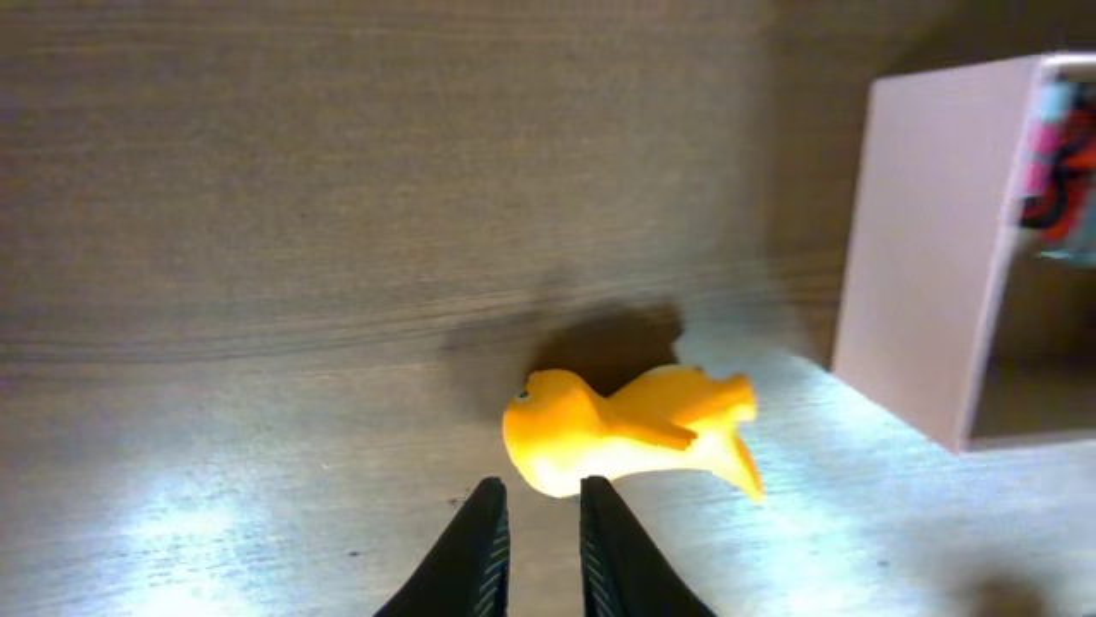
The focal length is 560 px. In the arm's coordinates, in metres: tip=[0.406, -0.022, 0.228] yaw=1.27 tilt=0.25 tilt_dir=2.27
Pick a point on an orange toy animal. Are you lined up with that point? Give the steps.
Orange toy animal: at (660, 427)
Spot straight below the gripper: (493, 266)
Error right in the picture ≈ 0.084 m
Error up in the picture ≈ -0.075 m
Picture right, in the arm's axes = (cos(yaw), sin(yaw)) = (cos(1.27), sin(1.27)) = (0.296, 0.955)
Picture up, in the arm's axes = (-sin(yaw), cos(yaw)) = (-0.955, 0.296)
Move = error right × picture right + error up × picture up = 0.084 × (0.296, 0.955) + (-0.075) × (-0.955, 0.296) = (0.096, 0.058) m
Goal = tip + move = (0.406, -0.022) + (0.096, 0.058) = (0.502, 0.036) m
Distance to move = √(0.096² + 0.058²) = 0.112 m
Lined up (within 0.02 m)? 0.112 ≥ 0.02, so no
